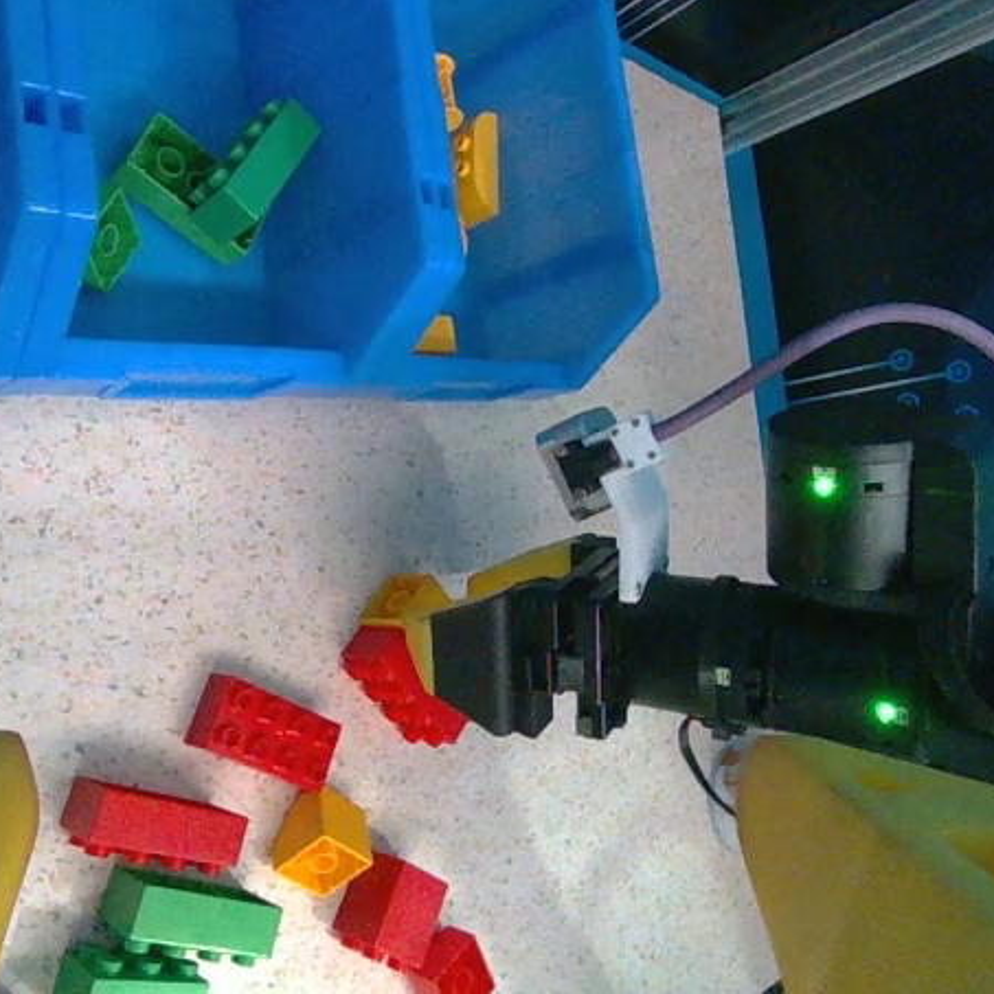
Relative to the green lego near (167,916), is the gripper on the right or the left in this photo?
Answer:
right
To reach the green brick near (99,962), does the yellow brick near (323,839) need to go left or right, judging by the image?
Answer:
left
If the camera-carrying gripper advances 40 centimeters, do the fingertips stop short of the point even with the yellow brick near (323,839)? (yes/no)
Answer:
no
